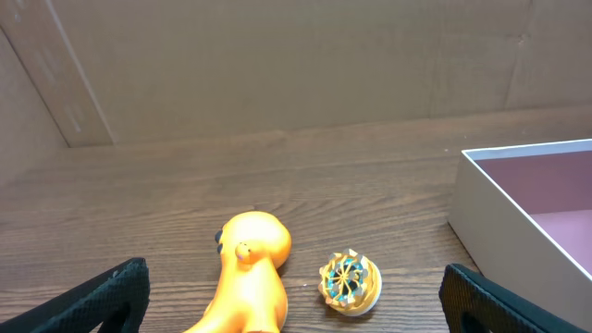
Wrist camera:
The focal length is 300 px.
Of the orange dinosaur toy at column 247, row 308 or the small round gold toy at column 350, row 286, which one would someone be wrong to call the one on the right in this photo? the orange dinosaur toy
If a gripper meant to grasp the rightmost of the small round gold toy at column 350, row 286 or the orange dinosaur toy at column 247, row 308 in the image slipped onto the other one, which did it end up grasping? the orange dinosaur toy
